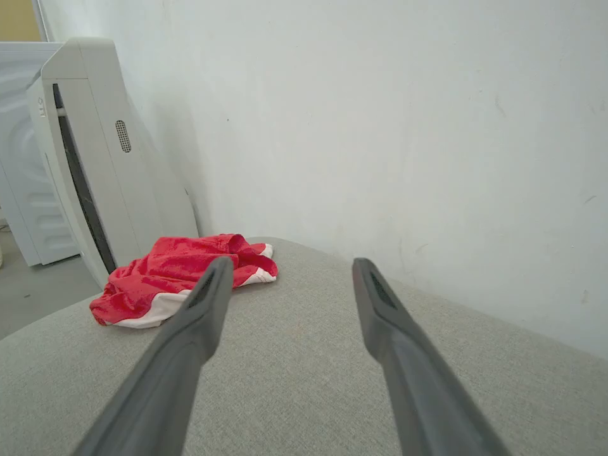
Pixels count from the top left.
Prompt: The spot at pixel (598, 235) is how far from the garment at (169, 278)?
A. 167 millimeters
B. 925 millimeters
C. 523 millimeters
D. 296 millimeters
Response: C.

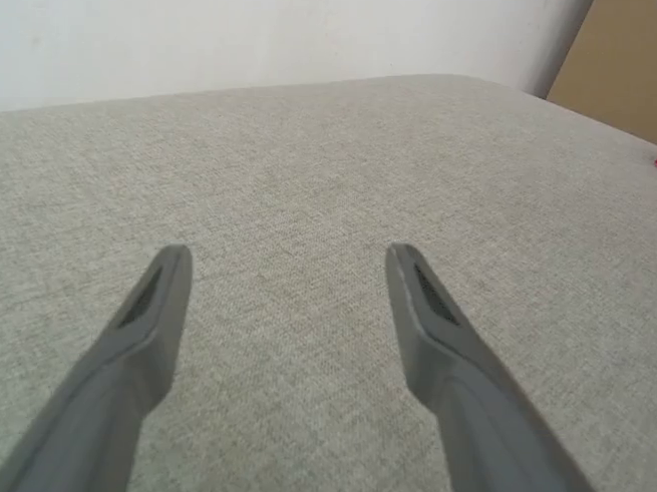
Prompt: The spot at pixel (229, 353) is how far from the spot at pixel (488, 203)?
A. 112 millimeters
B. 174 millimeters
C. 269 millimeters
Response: B.

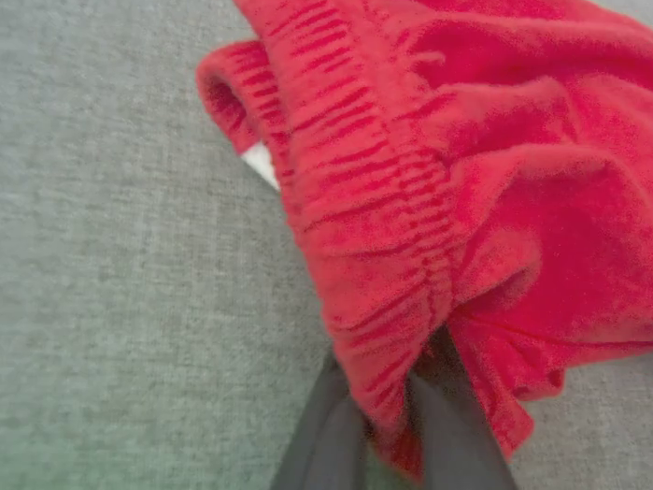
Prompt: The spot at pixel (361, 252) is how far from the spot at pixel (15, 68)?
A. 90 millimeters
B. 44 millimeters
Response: A.

